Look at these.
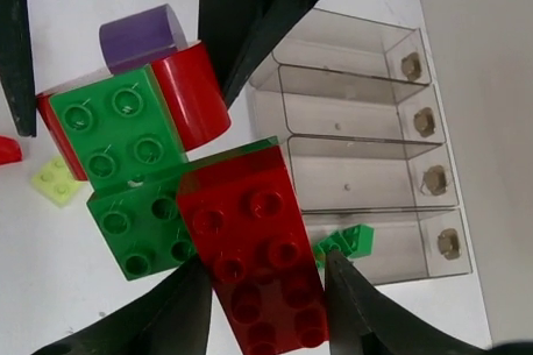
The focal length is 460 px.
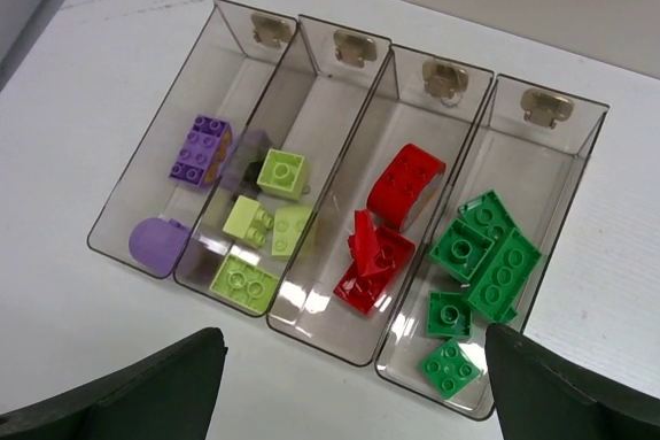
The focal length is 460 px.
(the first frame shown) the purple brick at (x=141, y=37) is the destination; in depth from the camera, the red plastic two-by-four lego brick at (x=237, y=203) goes farther
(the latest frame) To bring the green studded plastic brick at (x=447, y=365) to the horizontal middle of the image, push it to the left.
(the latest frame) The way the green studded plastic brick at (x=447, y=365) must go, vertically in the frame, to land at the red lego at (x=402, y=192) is up.
